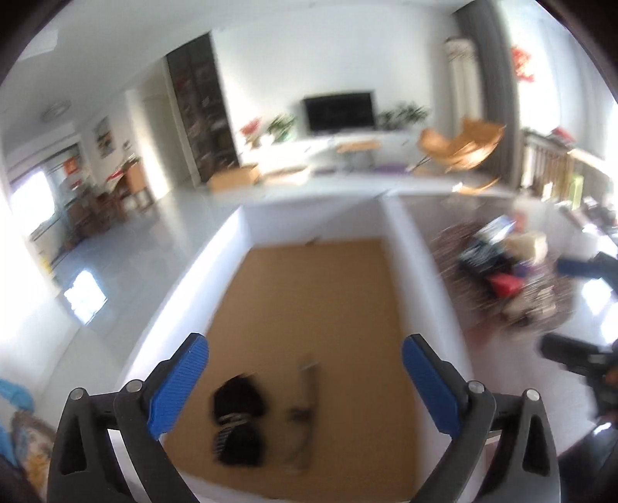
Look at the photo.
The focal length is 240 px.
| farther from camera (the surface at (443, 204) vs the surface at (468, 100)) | The surface at (468, 100) |
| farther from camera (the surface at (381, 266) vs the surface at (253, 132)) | The surface at (253, 132) |
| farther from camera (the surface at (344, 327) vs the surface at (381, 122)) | The surface at (381, 122) |
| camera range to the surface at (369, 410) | 23cm |
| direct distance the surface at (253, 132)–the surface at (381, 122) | 164cm |
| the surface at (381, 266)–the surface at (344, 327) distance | 15cm |
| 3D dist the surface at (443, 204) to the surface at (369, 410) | 60cm |
